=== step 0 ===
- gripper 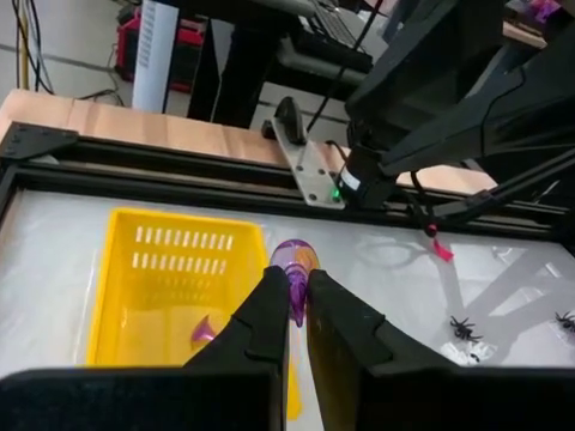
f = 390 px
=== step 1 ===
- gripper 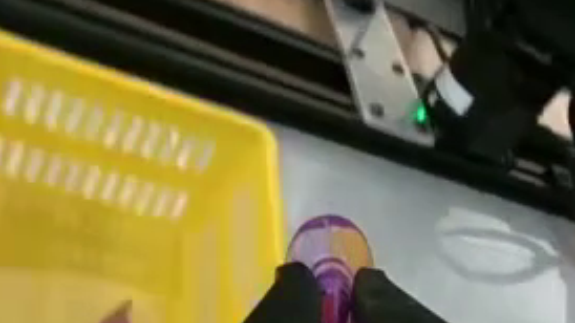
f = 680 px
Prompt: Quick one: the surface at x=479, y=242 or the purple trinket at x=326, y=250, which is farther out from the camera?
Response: My answer is the surface at x=479, y=242.

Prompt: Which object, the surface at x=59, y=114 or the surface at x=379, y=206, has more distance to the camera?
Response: My answer is the surface at x=379, y=206.

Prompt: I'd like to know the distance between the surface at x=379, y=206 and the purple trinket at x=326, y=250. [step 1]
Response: Looks like 25.4 cm.

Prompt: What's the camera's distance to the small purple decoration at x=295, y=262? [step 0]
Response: The camera is 10.7 cm from the small purple decoration at x=295, y=262.

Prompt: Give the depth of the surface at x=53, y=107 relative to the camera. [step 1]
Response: The depth is 23.4 cm.

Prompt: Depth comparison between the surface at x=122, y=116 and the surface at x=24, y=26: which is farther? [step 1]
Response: I'd go with the surface at x=24, y=26.

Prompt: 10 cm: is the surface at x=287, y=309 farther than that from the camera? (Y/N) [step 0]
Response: N

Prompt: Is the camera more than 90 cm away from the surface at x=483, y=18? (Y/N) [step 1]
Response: N

